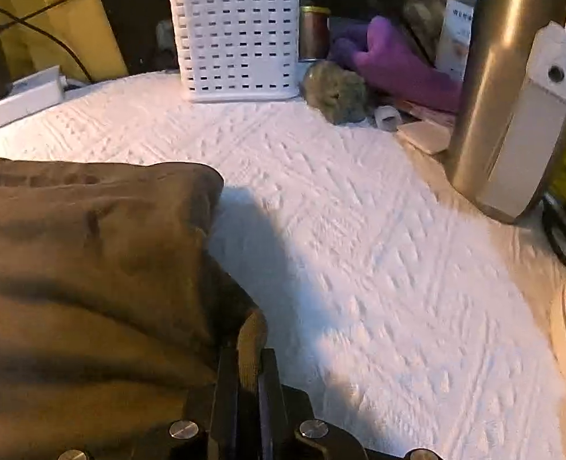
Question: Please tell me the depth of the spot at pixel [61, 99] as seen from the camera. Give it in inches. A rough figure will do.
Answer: Approx. 12 inches

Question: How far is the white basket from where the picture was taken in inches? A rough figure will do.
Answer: Approx. 9 inches

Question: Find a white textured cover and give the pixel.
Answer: [364, 246]

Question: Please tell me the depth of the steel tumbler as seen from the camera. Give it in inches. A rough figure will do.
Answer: Approx. 5 inches

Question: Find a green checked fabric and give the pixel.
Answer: Green checked fabric not visible

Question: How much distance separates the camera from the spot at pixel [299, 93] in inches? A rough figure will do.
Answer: Approx. 11 inches

